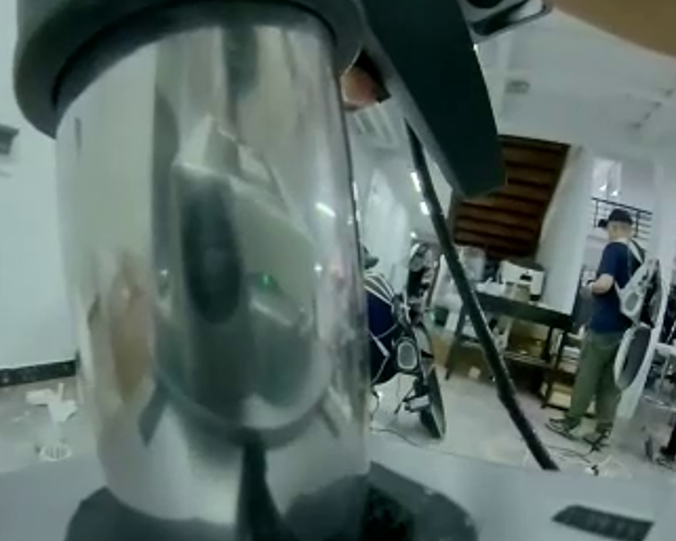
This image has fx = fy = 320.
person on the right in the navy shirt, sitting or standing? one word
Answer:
Standing
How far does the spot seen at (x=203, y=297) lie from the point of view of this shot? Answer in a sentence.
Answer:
Measured from the camera, the spot seen at (x=203, y=297) is 0.05 m away.
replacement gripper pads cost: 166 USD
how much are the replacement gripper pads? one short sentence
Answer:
The replacement gripper pads cost 166 USD.
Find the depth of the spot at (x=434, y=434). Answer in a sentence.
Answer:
From the viewpoint of this photo, the spot at (x=434, y=434) is 1.78 m away.
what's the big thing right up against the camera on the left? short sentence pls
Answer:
It's a shiny cylinder with a dark rim at the top and a dark base.
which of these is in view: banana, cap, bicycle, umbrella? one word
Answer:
Cap
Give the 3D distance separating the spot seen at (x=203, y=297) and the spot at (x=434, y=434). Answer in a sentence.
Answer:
A straight line from the spot seen at (x=203, y=297) to the spot at (x=434, y=434) would be 2.06 m long.
